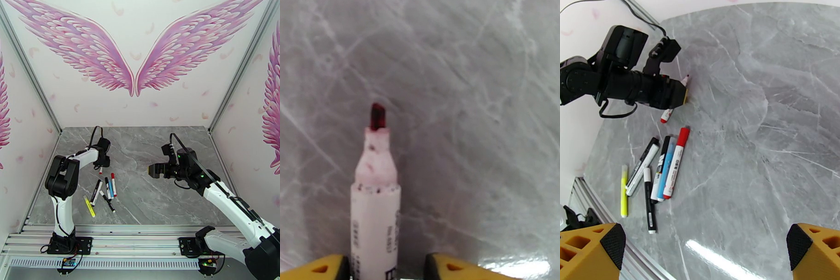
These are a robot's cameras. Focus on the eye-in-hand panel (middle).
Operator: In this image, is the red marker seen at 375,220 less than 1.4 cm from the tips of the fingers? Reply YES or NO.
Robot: NO.
